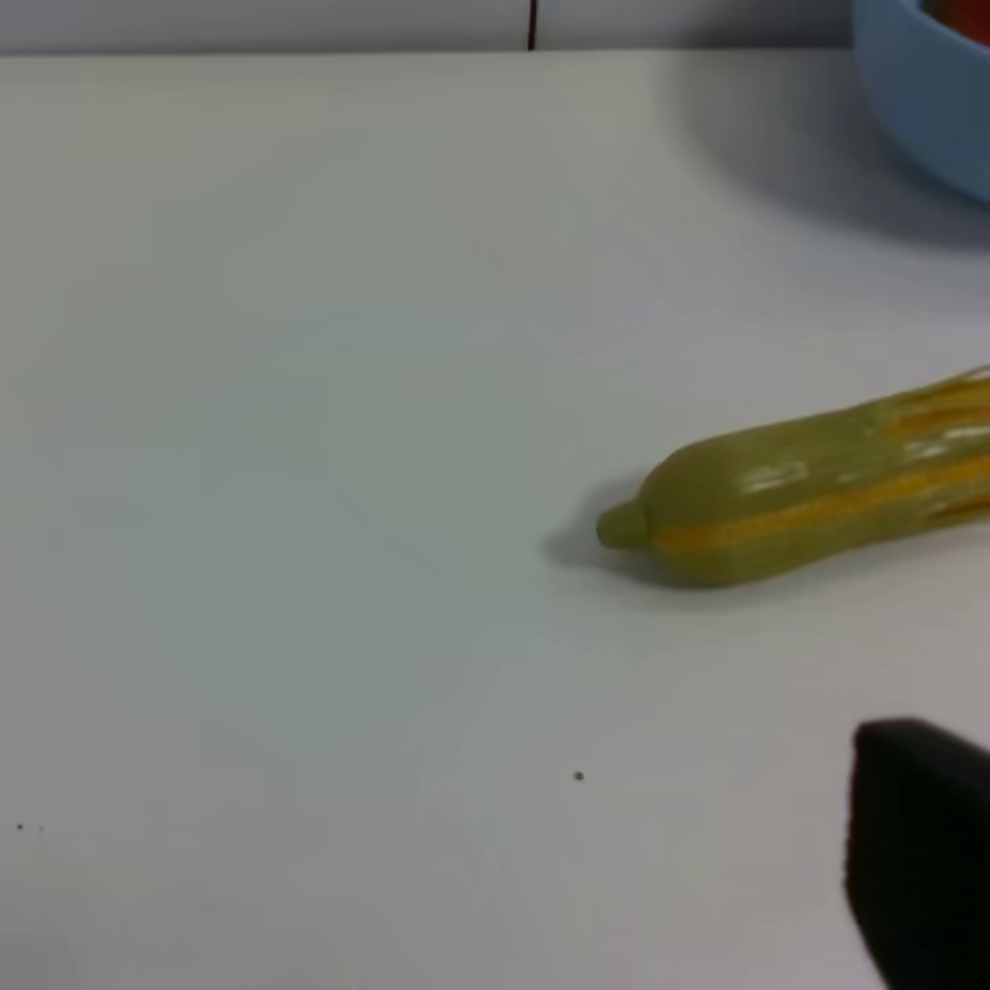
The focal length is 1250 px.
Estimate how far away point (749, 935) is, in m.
0.32
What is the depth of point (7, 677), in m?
0.37
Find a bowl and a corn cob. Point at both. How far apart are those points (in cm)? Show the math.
Bowl: at (931, 93), depth ≈ 46.8 cm
Corn cob: at (813, 504), depth ≈ 35.6 cm
Offset across the image ≈ 17.3 cm
Depth offset = 46.8 - 35.6 = 11.2 cm
Straight-line distance = √(offset across the image² + depth offset²) = √(17.3² + 11.2²) = 20.6 cm
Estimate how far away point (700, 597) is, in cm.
38.3
